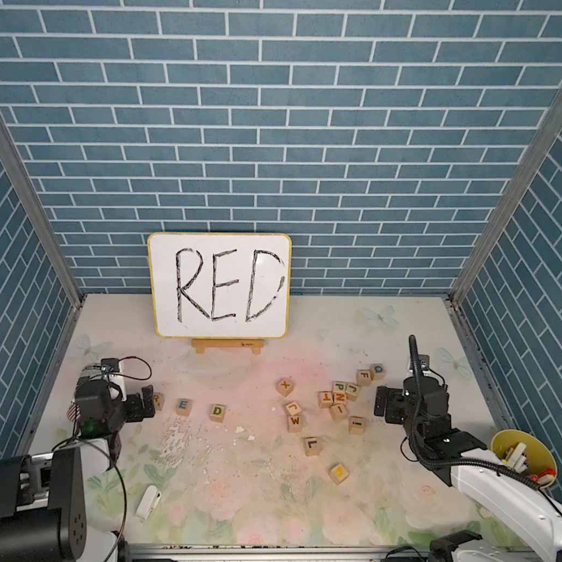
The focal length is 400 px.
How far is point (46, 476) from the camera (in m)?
0.502
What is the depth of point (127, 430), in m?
0.949
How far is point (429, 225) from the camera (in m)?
1.078
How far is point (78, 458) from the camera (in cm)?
49.9
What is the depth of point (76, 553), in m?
0.453
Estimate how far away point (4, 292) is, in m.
0.909
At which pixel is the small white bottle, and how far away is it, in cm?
(152, 495), 81.8 cm
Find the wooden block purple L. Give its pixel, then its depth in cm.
(312, 445), 90.1 cm
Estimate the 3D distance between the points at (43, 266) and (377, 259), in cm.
94.0
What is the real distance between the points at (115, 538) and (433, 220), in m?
1.039
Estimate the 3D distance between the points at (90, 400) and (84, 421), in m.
0.044
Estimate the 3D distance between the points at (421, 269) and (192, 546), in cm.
97.3
